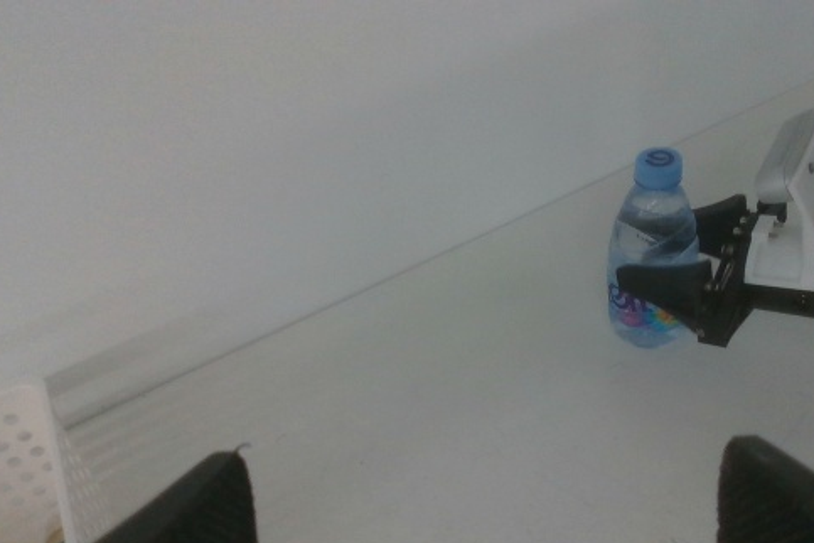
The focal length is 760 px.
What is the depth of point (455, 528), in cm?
52.3
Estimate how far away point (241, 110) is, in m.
0.552
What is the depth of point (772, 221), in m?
0.491
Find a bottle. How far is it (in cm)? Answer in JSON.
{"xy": [654, 233], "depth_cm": 52.7}
